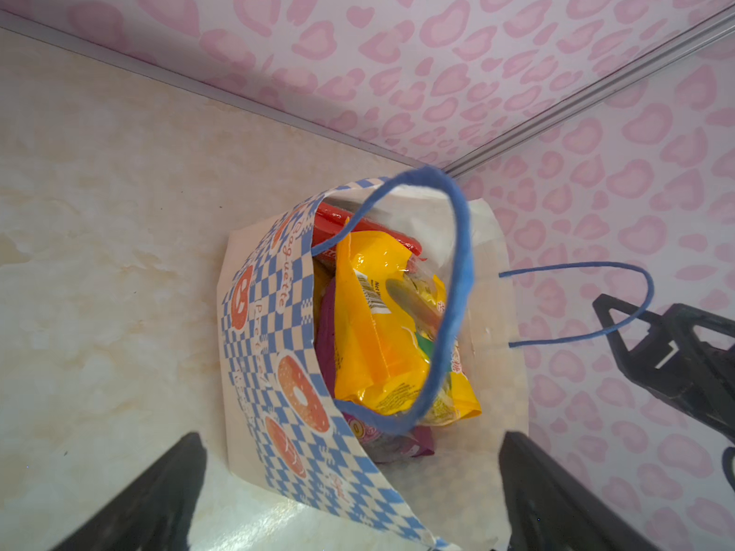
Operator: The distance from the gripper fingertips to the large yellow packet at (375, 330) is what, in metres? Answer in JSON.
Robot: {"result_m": 0.126}
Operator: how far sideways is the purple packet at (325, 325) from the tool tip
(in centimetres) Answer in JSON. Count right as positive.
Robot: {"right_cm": -1.9}
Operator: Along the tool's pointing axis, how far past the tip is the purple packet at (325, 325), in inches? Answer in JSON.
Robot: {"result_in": 6.1}
